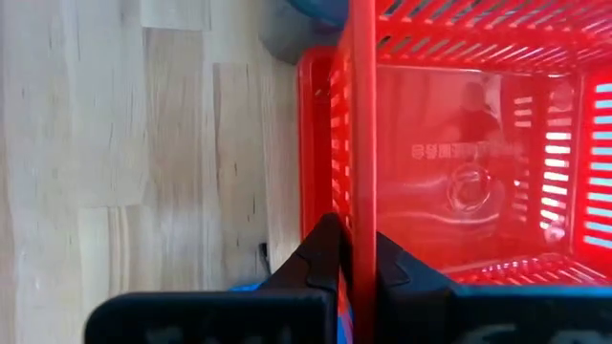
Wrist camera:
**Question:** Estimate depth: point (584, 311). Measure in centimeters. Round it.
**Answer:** 4 cm

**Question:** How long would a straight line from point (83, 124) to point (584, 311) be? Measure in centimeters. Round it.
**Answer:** 25 cm

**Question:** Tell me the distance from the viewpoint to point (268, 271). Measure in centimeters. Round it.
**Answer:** 24 cm

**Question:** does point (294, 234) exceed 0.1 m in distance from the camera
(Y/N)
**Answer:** Y

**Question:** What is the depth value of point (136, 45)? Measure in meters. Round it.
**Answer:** 0.21 m

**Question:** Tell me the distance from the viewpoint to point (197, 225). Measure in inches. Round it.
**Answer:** 9 in

